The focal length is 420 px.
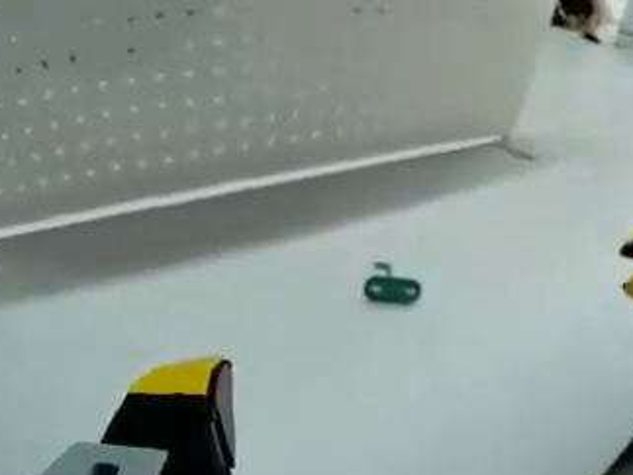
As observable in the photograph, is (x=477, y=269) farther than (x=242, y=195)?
No

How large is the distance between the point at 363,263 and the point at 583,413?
0.215 metres

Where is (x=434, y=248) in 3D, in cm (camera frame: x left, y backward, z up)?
(-10.8, -37.5, -1.1)

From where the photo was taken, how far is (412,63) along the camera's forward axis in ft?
1.326

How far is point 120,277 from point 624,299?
1.487 feet

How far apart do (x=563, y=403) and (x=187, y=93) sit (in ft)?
1.260

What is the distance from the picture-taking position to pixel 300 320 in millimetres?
310

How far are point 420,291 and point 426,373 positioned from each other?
68mm

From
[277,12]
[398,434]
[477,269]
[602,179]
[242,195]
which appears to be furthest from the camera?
[602,179]

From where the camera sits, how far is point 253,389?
0.265m

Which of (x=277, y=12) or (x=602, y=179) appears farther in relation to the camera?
(x=602, y=179)

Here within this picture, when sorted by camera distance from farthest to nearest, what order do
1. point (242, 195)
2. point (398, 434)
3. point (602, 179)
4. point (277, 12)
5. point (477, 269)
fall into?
point (602, 179)
point (242, 195)
point (477, 269)
point (277, 12)
point (398, 434)

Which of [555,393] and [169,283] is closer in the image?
[555,393]

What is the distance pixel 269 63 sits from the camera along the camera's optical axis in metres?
0.347

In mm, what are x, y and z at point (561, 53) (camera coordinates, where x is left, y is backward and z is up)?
(-763, -1066, 582)

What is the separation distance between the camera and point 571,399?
0.248m

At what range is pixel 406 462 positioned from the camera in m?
0.227

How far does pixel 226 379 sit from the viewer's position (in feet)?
0.378

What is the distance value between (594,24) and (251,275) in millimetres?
2049

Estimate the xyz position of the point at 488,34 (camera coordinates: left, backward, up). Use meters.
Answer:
(-0.193, -0.415, 0.237)

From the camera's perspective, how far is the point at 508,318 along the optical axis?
311 millimetres

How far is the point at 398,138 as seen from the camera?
0.468 metres

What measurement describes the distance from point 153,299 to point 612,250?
452 millimetres
